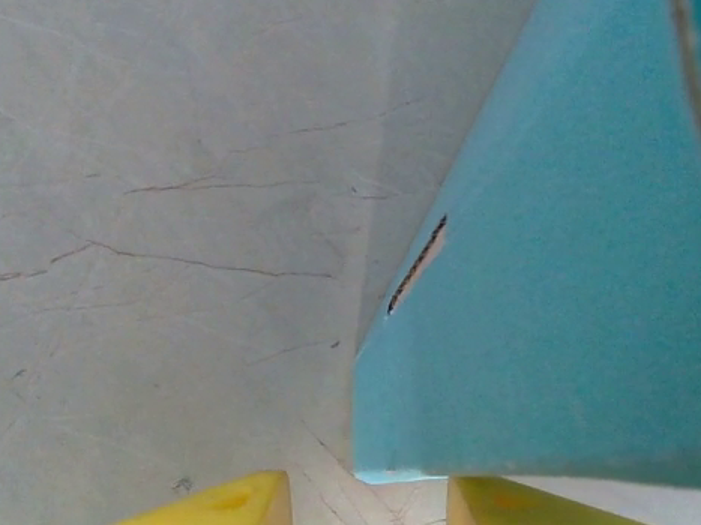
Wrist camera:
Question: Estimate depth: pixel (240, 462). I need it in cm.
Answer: Estimated at 13.9 cm.

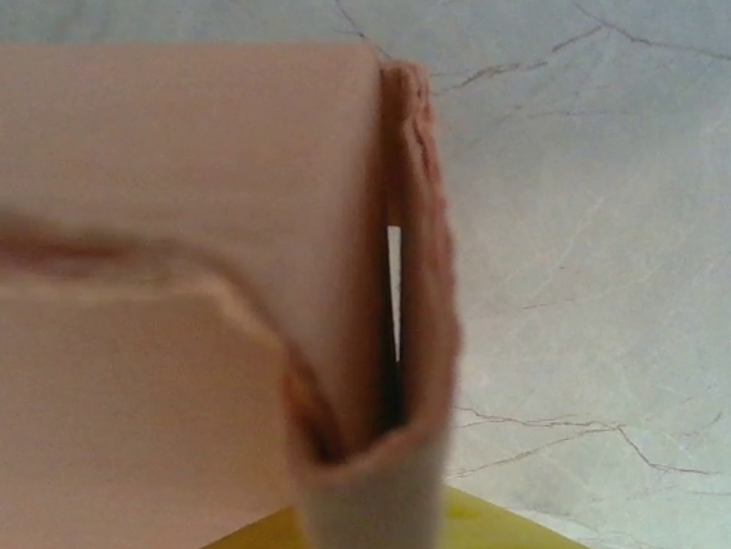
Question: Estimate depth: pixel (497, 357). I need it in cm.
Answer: Estimated at 12.6 cm.

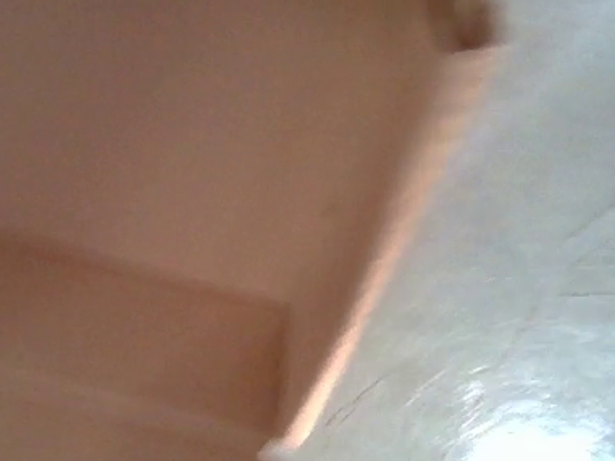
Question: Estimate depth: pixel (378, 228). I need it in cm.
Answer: Estimated at 15.3 cm.

